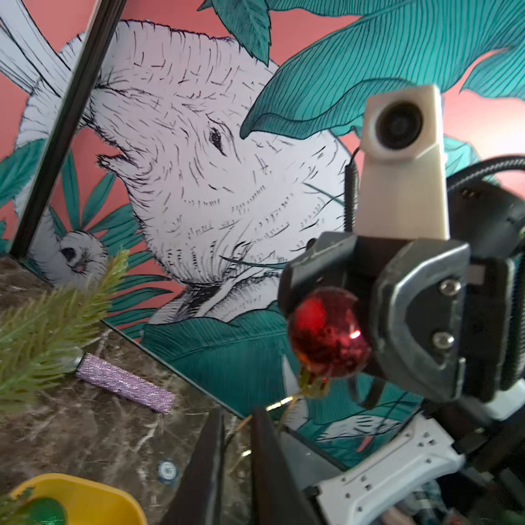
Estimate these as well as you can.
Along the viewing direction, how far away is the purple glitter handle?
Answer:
Estimated at 52.8 centimeters.
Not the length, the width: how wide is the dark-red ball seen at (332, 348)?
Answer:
roughly 2.1 centimeters
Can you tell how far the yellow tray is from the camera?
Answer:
Estimated at 35.6 centimeters.
